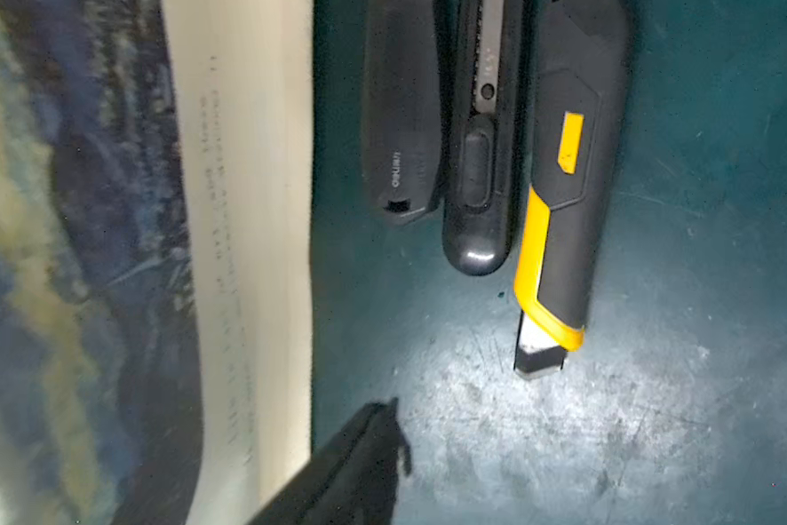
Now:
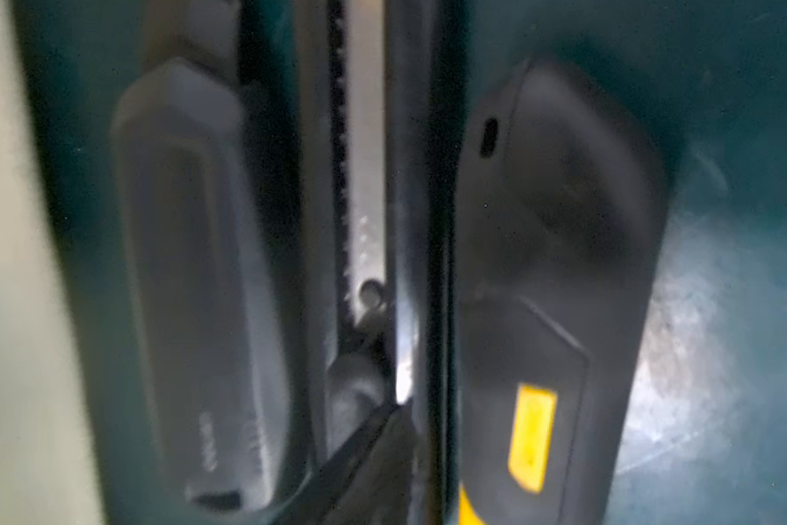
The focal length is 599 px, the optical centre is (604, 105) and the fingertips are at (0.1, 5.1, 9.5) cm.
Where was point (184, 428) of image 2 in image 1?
[384, 161]
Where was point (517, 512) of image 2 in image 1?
[560, 187]
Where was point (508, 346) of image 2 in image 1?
[561, 94]
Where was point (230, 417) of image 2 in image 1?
[409, 155]
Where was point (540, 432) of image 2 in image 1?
[575, 138]
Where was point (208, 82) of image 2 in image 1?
out of view
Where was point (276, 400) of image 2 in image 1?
[434, 152]
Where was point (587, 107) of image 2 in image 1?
out of view
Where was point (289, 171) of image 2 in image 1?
[448, 30]
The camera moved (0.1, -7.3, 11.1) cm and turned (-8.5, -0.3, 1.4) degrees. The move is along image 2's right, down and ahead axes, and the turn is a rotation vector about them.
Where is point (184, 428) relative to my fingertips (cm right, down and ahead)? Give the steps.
Same point in image 1: (384, 161)
Lens distortion: small
With the camera's turn undone = (384, 161) rotated by (8.5, 0.3, -1.4) degrees = (389, 77)
Parallax in y = 77 - 428 = -351 px
Pixels from centre = 77 - 105 = -28 px
Depth = (focal length * move down - pixels from centre * move ahead) / parallax = (599 * (-7.3) - (-28) * 11.1) / (-351) = (-4372.7 - (-310.8)) / (-351) = -4061.9 / (-351) = 11.6 cm
Right of the camera ~ -8.2 cm
Down from the camera ~ 5.9 cm
From the fingertips = (right, down, depth) - fingertips = (-8.2, 5.9, 11.6) - (0.1, 5.1, 9.5) = (-8.3, 0.8, 2.1) cm
If I closed now, would that point be between the fingertips? no
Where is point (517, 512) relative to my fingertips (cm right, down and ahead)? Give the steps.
Same point in image 1: (560, 187)
Lens distortion: small
With the camera's turn undone = (560, 187) rotated by (8.5, 0.3, -1.4) degrees = (564, 99)
Parallax in y = 99 - 512 = -413 px
Pixels from centre = 99 - 105 = -6 px
Depth = (focal length * move down - pixels from centre * move ahead) / parallax = (599 * (-7.3) - (-6) * 11.1) / (-413) = (-4372.7 - (-66.6)) / (-413) = -4306.1 / (-413) = 10.4 cm
Right of the camera ~ -1.5 cm
Down from the camera ~ 6.6 cm
From the fingertips = (right, down, depth) - fingertips = (-1.5, 6.6, 10.4) - (0.1, 5.1, 9.5) = (-1.6, 1.5, 0.9) cm
If I closed now, would that point be between the fingertips? maybe
